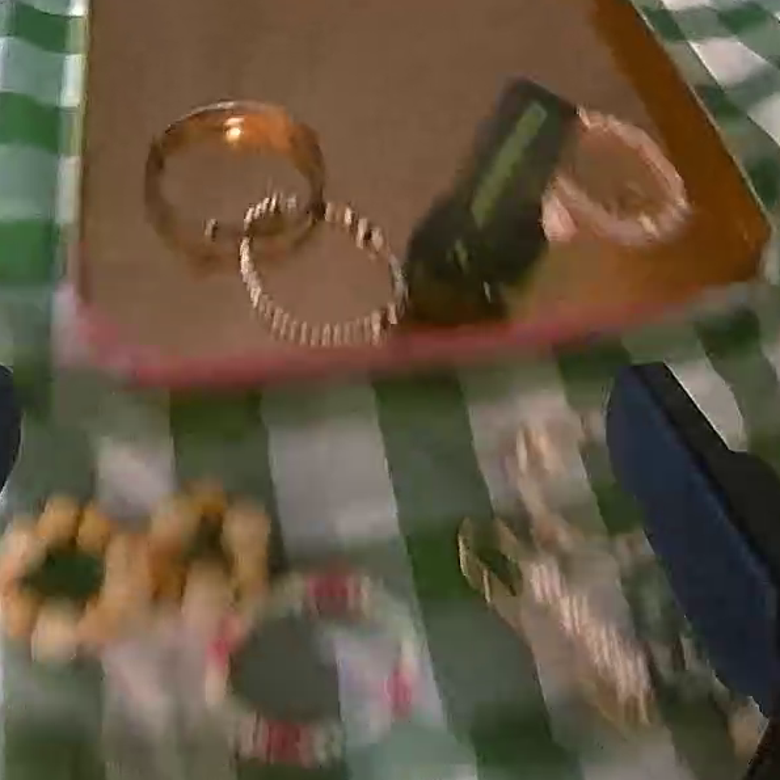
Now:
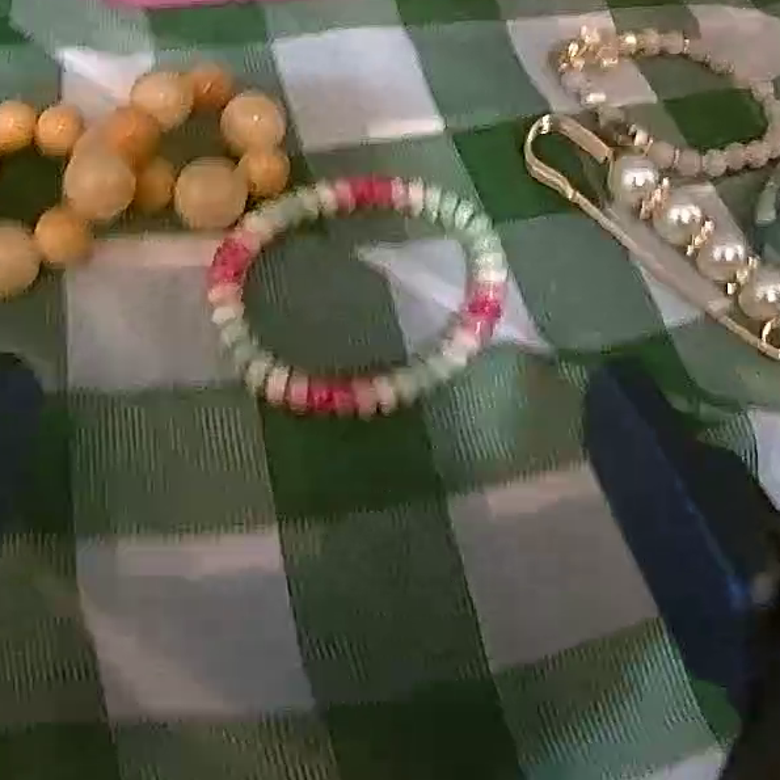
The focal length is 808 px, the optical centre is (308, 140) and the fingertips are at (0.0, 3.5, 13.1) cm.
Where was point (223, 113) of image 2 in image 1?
[222, 527]
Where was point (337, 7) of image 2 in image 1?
[325, 398]
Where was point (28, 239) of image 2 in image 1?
[75, 625]
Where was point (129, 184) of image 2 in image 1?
[149, 587]
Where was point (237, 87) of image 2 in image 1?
[236, 497]
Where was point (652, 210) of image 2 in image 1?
[552, 605]
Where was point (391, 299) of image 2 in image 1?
[336, 676]
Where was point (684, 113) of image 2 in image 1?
[608, 498]
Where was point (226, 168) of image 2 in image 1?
[222, 570]
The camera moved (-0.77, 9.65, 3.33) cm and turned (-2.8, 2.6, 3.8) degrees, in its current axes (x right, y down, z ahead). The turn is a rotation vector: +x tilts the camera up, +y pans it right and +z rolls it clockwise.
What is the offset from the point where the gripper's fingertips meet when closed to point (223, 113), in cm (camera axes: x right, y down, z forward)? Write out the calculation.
Same point in image 1: (222, 527)
Lens distortion: too large to triangulate
Estimated depth ≈ 16.0 cm
Right of the camera = (x − centre x) × depth ÷ focal length = (223 − 308) × 16.0 ÷ 808 = -1.7 cm
Down from the camera = (y − centre y) × depth ÷ focal length = (113 − 140) × 16.0 ÷ 808 = -0.5 cm
Offset = (right, down, depth) − fingertips = (-1.7, -0.5, 16.0) − (0.0, 3.5, 13.1) = (-1.7, -4.0, 2.9) cm
Between the fingers? no
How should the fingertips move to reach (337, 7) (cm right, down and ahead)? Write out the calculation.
Same point in image 1: (325, 398)
Lens distortion: small
With the camera's turn undone = (325, 398) rotated by (2.8, -2.6, -3.8) degrees = (304, 355)
Parallax in y = 355 − 7 = 348 px
Pixels from centre = 355 − 140 = 215 px
Depth = (focal length × move down − pixels from centre × move ahead) ÷ parallax = (808 × 9.65 − 215 × 3.33) ÷ 348 = (7797.2 − 715.95) ÷ 348 = 7081.25 ÷ 348 = 20.3 cm
Right of the camera = (x − centre x) × depth ÷ focal length = (337 − 308) × 20.3 ÷ 808 = 0.7 cm
Down from the camera = (y − centre y) × depth ÷ focal length = (7 − 140) × 20.3 ÷ 808 = -3.3 cm
Offset = (right, down, depth) − fingertips = (0.7, -3.3, 20.3) − (0.0, 3.5, 13.1) = (0.7, -6.8, 7.2) cm
Between the fingers? no
